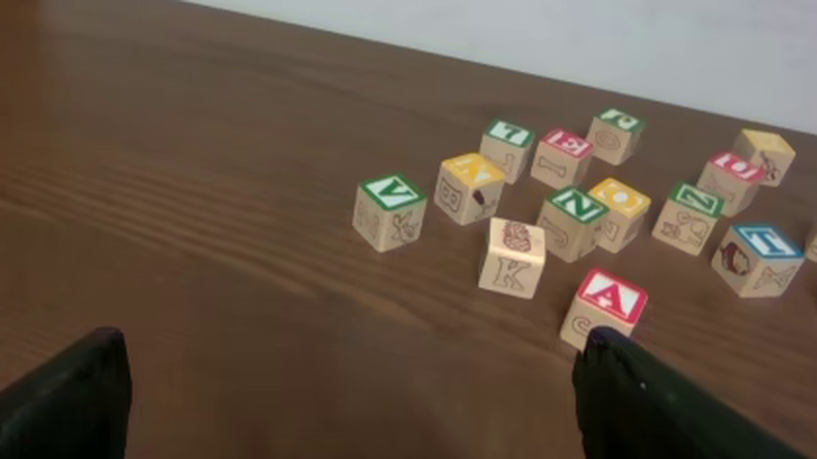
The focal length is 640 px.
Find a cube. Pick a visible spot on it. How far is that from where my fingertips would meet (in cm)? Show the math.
Where the fingertips would meet: at (341, 364), depth ~ 9.5 cm
Cube: at (510, 273), depth ~ 33.7 cm
Forward = object depth - fingertip depth = 33.7 - 9.5 = 24.2 cm
Right of the fingertips ~ 8.8 cm
Down from the fingertips ~ 3.7 cm
Distance = sqrt(forward**2 + right**2 + down**2) = sqrt(24.2**2 + 8.8**2 + 3.7**2) = 26.0 cm
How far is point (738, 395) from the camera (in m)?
0.305
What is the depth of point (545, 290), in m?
0.354
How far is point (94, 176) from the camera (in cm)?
39.9
